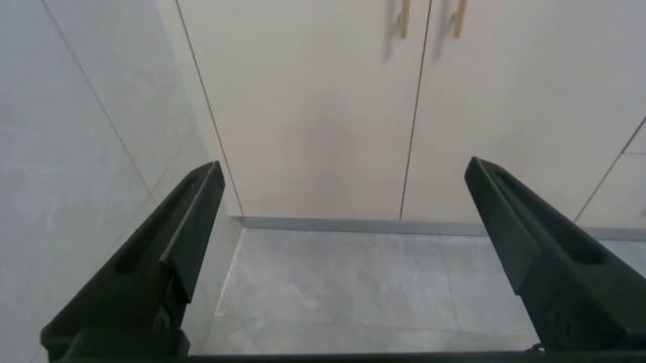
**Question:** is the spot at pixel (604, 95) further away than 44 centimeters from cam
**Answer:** Yep

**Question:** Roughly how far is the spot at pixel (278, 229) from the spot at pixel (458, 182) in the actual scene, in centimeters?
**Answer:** 50.5 centimeters

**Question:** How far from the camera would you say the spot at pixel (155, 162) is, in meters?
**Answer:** 0.546 meters

